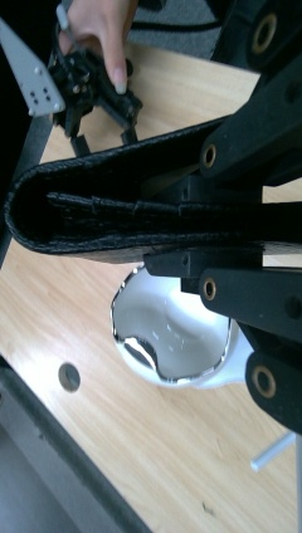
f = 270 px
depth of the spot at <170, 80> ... 37 centimeters
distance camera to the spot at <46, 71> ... 28 centimeters
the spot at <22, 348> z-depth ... 51 centimeters
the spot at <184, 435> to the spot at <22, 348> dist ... 33 centimeters
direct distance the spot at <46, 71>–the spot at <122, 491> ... 56 centimeters
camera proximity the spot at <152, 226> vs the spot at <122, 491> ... The spot at <152, 226>
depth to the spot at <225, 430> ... 34 centimeters
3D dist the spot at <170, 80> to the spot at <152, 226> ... 37 centimeters
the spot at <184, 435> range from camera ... 37 centimeters
